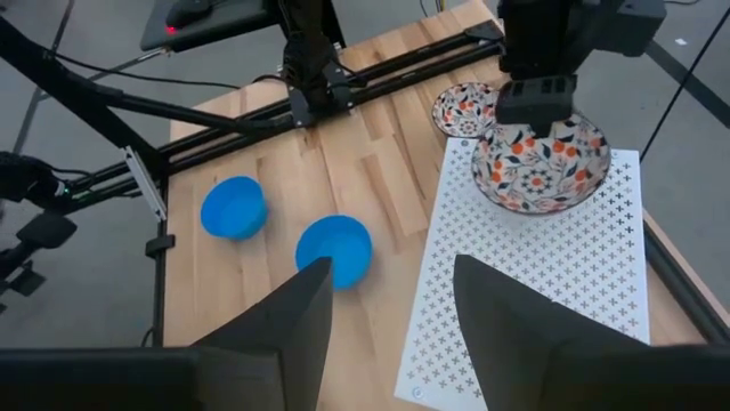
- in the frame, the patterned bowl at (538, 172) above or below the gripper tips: above
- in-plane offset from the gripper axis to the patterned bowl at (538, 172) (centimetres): right: 17.9; down: 4.7
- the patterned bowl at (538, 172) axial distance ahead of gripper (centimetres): 28.5
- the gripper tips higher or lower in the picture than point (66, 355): higher
